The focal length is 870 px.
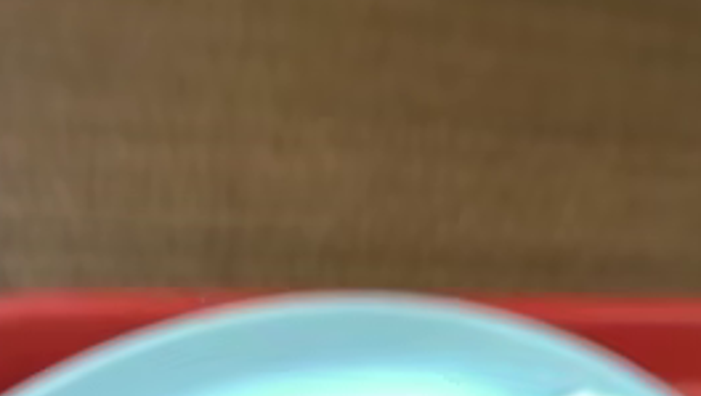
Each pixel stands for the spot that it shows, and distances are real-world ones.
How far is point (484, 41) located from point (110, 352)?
0.12 metres

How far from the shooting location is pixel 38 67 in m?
0.19

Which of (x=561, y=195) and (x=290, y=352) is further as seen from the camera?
(x=561, y=195)

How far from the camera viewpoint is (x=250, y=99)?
193 millimetres

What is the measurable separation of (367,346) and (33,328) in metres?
0.06

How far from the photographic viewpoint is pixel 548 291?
7.10 inches

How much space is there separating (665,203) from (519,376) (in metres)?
0.07

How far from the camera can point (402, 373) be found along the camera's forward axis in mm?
147

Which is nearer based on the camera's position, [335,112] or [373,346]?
[373,346]

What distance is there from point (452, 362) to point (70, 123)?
0.308 feet

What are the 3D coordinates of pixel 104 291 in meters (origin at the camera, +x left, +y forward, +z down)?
(0.042, 0.155, 0.016)

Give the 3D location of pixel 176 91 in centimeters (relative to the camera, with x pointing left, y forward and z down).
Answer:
(3.6, 19.2, -2.2)

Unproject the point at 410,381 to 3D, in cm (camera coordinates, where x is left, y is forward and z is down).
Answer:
(-1.0, 14.7, 3.2)

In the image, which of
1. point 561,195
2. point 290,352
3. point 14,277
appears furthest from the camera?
point 561,195

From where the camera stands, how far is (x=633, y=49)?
21.5 centimetres

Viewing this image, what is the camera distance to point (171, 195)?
18.0 centimetres

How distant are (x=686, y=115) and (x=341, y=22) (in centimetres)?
8.7

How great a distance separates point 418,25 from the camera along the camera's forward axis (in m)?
0.21

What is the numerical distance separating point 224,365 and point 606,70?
0.12 m

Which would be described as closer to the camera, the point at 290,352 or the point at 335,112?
the point at 290,352

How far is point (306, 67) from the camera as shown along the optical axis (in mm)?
199

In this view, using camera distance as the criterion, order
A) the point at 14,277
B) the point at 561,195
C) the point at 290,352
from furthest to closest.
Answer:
the point at 561,195
the point at 14,277
the point at 290,352

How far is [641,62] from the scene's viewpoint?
21.3 cm
